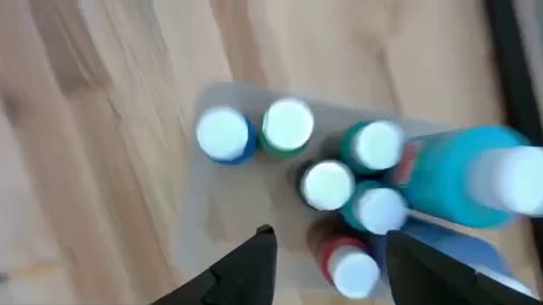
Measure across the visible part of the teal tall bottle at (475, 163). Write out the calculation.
True span ≈ 4.5 cm
Edges: (470, 129), (485, 227)
Span in pixels = √((485 − 470)² + (227 − 129)²) = 99 px
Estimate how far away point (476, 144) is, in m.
0.149
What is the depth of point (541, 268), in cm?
31.2
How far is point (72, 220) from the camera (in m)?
0.264
